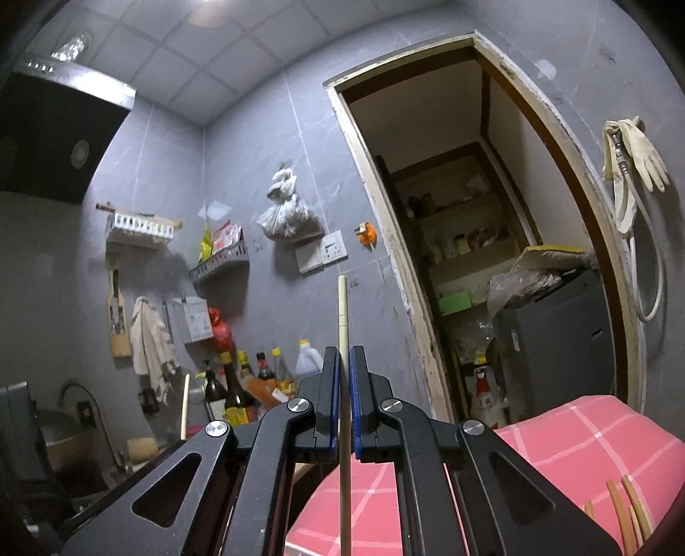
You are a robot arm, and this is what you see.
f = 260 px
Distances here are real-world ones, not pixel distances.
Measured point to point, the point at <162, 369> and the point at <427, 213> are 1.98 m apart.
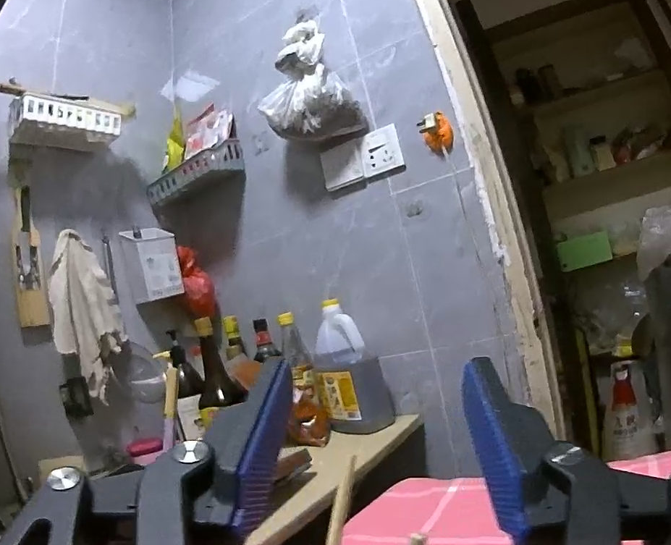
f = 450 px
Measured point to point, the point at <567, 265> and the point at <539, 196> are 0.40 m apart.
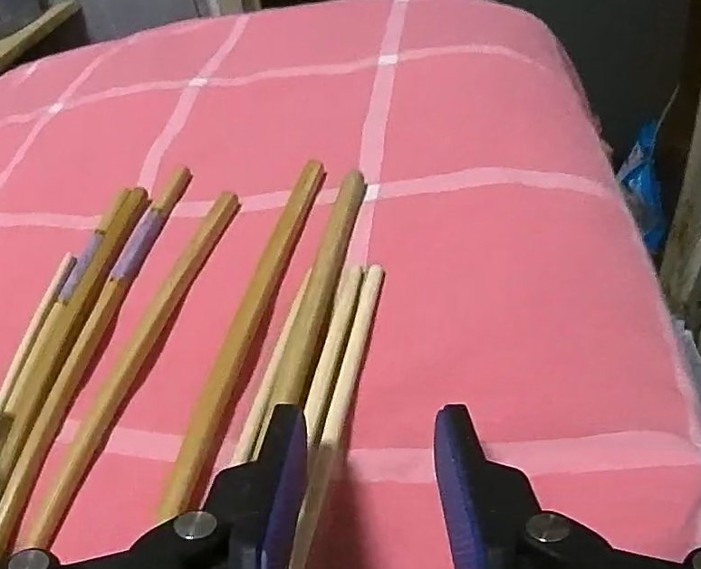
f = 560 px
Measured point to point, the point at <634, 163> and the point at <352, 282> are 1.09 m apart.
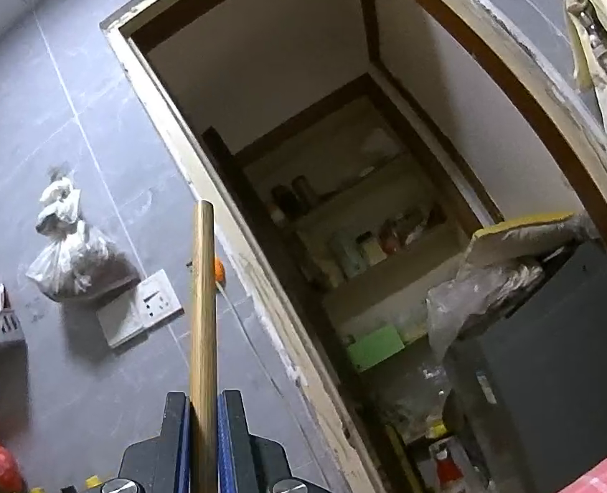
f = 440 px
Measured point to point, the point at <382, 148> and the point at <277, 281> are 1.53 m apart.
